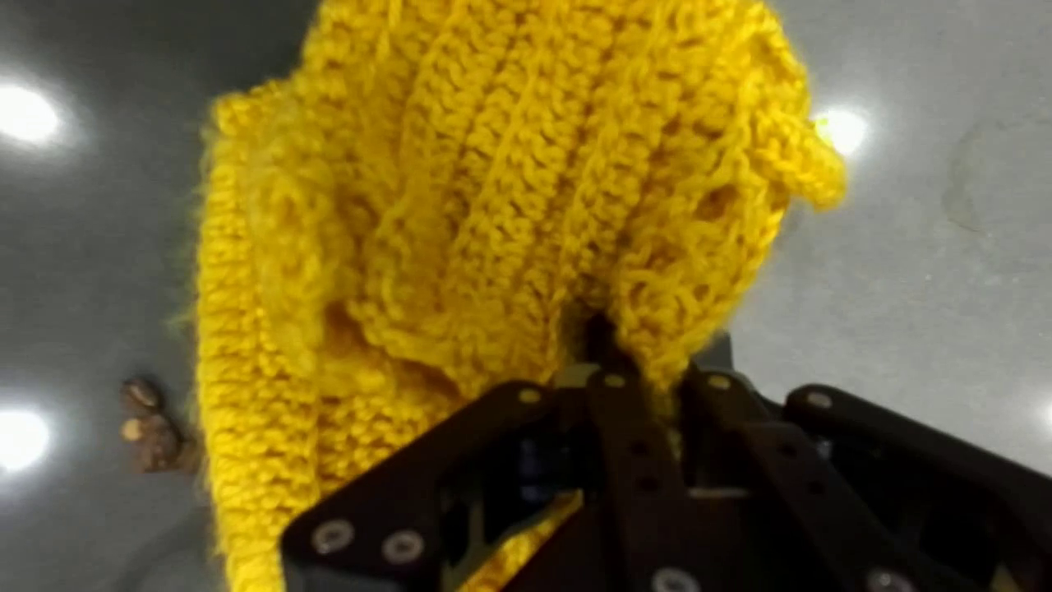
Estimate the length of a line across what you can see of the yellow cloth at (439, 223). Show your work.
Physical size ≈ 16.2 cm
Opposite edges: (198, 348), (786, 44)
Size in pixels = √((786 − 198)² + (348 − 44)²) = 662 px
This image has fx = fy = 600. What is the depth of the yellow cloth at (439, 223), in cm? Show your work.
Distance from the camera = focal length × physical size / size in pixels = 600 × 16.2 / 662 = 14.7 cm
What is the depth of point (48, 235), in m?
0.167
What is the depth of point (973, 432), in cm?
19.9
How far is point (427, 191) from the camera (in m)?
0.149
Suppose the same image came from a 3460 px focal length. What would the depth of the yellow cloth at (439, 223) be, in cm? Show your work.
Distance from the camera = focal length × physical size / size in pixels = 3460 × 16.2 / 662 = 84.7 cm
